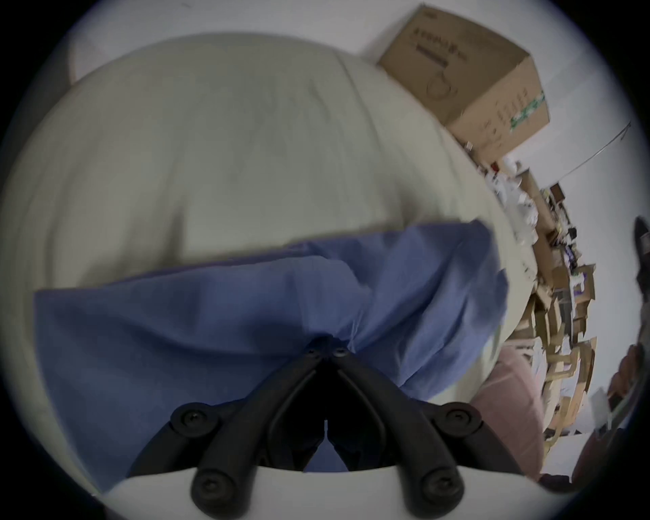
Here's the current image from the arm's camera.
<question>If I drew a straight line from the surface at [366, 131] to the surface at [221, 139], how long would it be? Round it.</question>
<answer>I'd say 18 cm.</answer>
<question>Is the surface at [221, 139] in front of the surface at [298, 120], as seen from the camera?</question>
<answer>Yes</answer>
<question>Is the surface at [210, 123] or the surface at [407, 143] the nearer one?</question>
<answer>That would be the surface at [210, 123].</answer>
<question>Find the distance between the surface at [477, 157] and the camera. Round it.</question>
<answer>I'd say 57 cm.</answer>
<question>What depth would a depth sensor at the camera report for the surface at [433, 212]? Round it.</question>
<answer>It's 21 cm away.</answer>
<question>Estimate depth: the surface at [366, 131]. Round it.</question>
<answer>It's about 21 cm away.</answer>
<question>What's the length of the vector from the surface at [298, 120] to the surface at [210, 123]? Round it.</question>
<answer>About 9 cm, straight-line.</answer>
